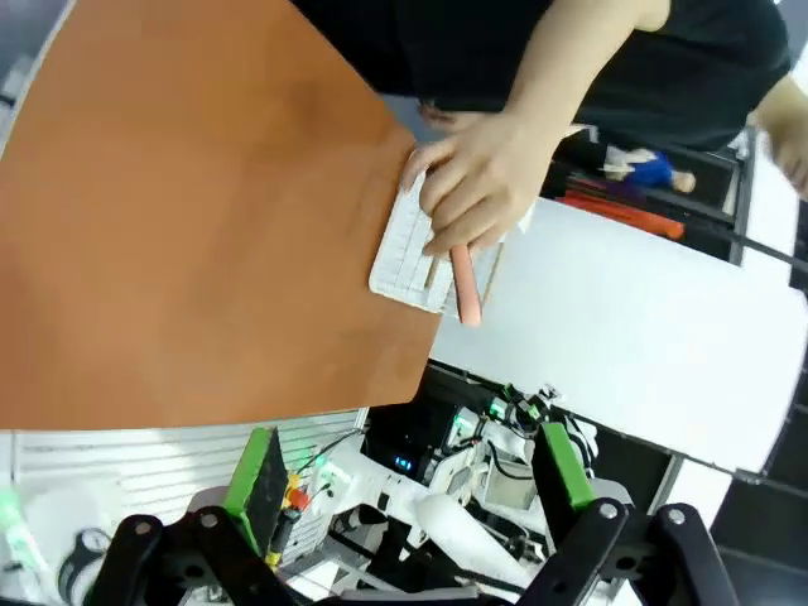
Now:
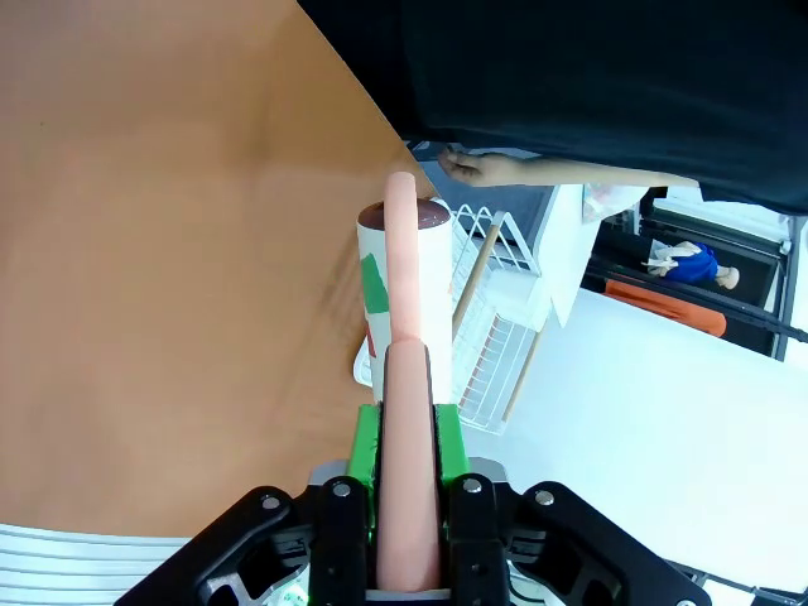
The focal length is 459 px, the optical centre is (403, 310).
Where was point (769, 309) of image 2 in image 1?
[727, 211]
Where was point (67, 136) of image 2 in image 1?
[190, 154]
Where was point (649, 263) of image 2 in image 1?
[605, 168]
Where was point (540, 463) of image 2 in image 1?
[514, 353]
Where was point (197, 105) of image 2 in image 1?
[266, 118]
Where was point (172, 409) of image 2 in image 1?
[260, 324]
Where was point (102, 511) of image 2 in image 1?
[217, 407]
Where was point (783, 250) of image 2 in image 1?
[739, 156]
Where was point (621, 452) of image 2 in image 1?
[583, 340]
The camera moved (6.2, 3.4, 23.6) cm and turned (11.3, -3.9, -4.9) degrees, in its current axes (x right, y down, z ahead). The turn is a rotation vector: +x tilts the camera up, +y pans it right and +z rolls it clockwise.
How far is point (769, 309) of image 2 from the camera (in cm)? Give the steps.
Match in image 1: (727, 211)
Lens distortion: too large to triangulate
Depth ≈ 379.7 cm
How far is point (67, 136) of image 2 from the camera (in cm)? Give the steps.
Match in image 1: (190, 154)
Lens distortion: too large to triangulate
Depth ≈ 26.7 cm
